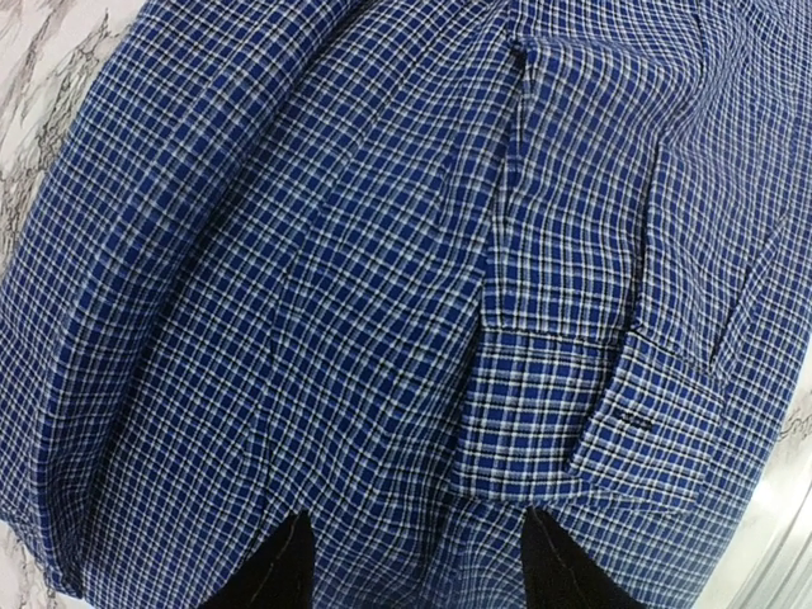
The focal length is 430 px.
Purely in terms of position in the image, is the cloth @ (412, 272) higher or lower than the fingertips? In the image, the cloth @ (412, 272) appears higher than the fingertips.
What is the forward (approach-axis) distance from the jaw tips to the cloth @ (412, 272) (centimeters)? Counting only the direction the gripper points, the cloth @ (412, 272) is ahead of the jaw tips by 6.3 centimeters.
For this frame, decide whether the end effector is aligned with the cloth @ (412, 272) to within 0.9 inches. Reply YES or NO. NO.
